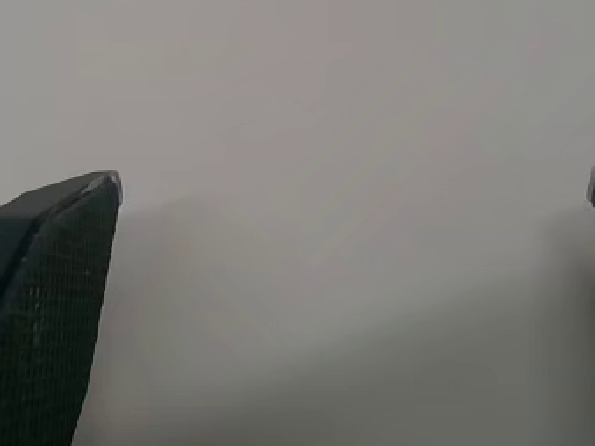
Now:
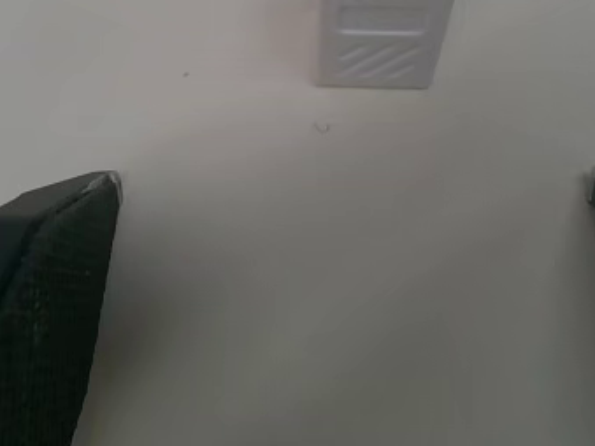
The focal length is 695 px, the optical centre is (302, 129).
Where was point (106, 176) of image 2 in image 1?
on the gripper
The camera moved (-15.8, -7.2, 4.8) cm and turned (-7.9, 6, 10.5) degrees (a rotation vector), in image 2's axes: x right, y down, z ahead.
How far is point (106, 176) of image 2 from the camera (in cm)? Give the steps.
Same point in image 1: it moves with the camera, so can't triangulate
Depth ≈ 9.7 cm
